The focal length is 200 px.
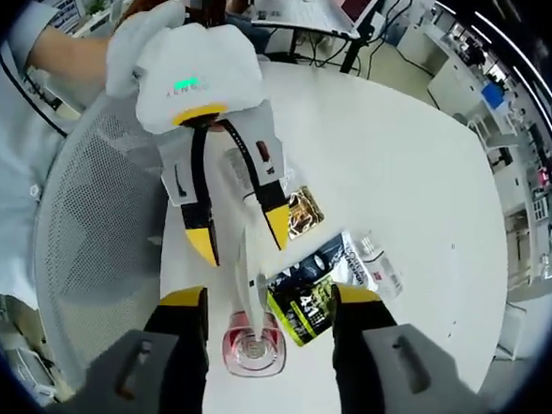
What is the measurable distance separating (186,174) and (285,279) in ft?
0.635

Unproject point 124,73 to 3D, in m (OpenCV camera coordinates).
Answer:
(-0.072, -0.063, 0.056)

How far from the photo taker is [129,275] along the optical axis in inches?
9.96

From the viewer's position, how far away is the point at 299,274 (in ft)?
0.871

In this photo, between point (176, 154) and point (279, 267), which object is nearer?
point (176, 154)

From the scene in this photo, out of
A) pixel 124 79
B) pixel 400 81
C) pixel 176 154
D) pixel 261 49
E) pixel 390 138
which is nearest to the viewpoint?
pixel 124 79

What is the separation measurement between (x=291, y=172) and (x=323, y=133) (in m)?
0.112

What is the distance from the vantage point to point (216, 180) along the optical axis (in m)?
0.297

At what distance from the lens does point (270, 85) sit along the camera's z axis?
14.82 inches

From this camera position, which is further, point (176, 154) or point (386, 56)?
point (386, 56)

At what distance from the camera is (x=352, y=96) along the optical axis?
15.71 inches

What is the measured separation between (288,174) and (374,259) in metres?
0.189

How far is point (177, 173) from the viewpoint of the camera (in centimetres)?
13.6

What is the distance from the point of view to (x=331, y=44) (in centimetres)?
139.0

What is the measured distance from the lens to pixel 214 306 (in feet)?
0.788

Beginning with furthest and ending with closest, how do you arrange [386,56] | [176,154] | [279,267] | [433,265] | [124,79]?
[386,56] > [433,265] > [279,267] > [176,154] > [124,79]

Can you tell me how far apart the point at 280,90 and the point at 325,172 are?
0.214 meters

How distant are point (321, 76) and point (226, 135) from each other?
301mm

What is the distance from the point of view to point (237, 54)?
0.069m

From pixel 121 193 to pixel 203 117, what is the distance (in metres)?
0.254

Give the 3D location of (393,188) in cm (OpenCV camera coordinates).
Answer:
(22.6, -3.3, 33.3)

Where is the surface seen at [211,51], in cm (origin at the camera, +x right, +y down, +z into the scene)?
(-2.7, -6.6, 6.2)

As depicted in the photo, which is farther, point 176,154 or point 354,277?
point 354,277
